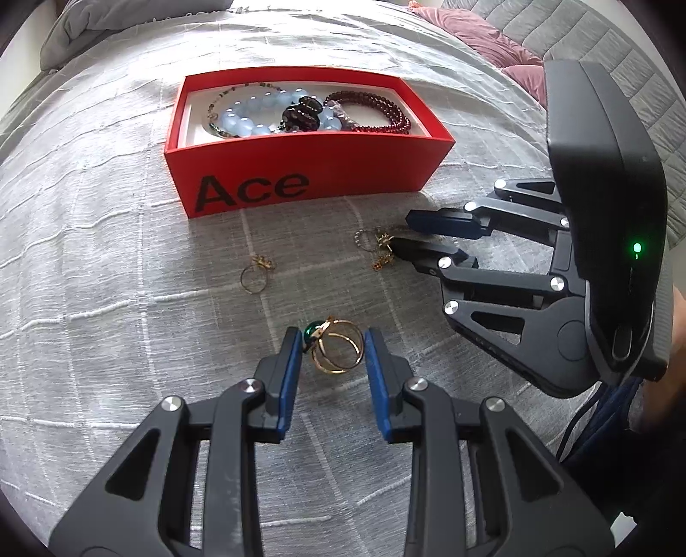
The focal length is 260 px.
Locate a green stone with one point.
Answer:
[311, 332]

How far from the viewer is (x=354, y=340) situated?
14.1 cm

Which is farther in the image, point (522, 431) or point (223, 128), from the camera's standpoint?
point (223, 128)

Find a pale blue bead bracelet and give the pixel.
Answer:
(249, 122)

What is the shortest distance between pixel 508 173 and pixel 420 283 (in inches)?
8.50

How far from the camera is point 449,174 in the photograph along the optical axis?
8.49 inches

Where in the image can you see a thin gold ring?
(254,274)

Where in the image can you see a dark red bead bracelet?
[377,115]

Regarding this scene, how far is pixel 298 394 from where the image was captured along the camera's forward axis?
12.2 centimetres

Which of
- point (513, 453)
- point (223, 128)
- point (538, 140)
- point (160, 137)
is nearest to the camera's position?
point (513, 453)

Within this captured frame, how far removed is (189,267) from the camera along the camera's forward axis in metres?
0.137

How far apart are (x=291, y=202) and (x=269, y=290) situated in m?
0.062

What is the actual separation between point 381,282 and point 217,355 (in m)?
0.103

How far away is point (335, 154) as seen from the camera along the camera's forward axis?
0.138m

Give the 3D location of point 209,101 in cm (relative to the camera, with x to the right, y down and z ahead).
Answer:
(-8.4, -11.6, 14.1)

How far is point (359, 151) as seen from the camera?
140 mm

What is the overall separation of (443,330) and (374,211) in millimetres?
92

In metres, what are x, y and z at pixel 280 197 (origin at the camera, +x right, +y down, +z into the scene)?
(-0.033, -0.046, 0.161)

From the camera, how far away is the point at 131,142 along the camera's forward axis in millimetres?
165

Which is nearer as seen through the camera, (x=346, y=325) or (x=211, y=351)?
(x=211, y=351)

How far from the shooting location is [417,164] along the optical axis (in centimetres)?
16.5
